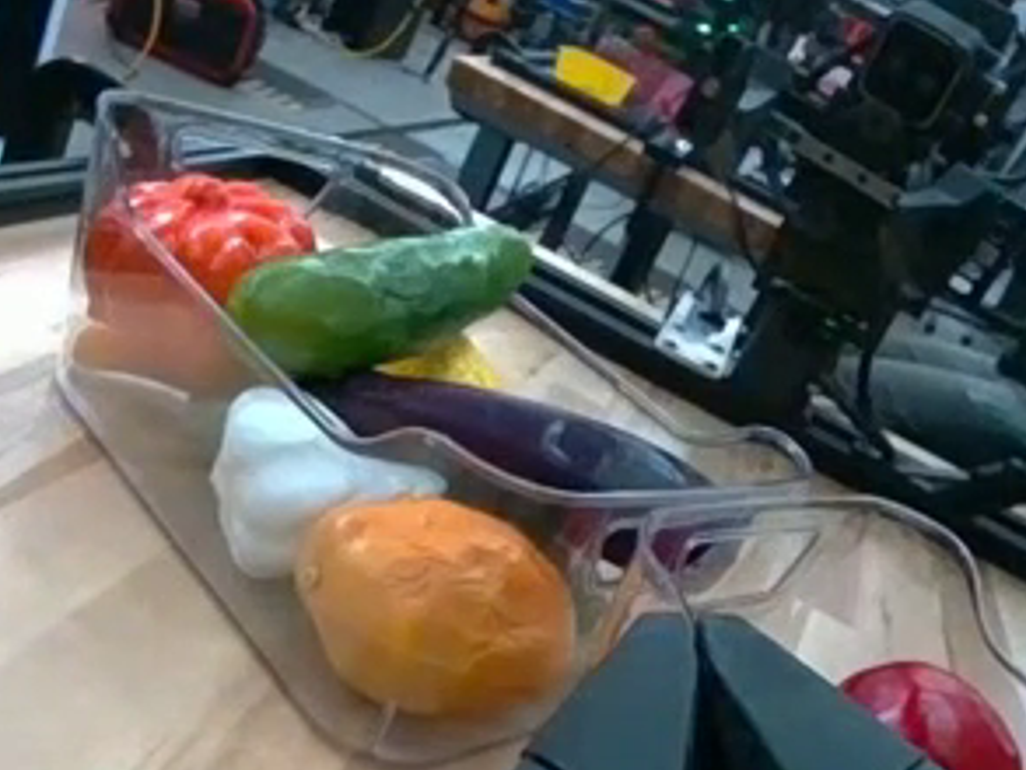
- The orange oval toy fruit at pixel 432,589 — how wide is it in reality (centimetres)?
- 8 cm
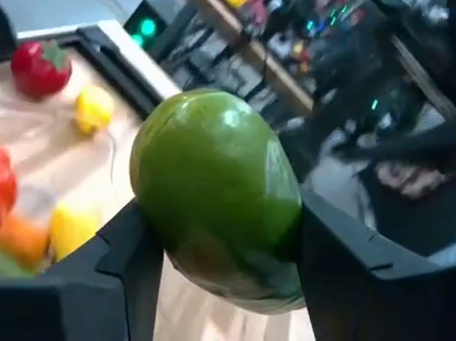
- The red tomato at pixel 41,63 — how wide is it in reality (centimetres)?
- 7 cm
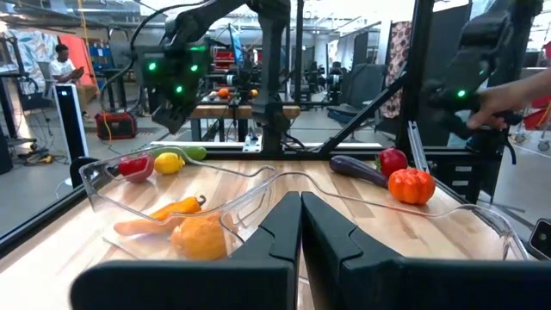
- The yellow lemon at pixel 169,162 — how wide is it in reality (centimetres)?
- 7 cm
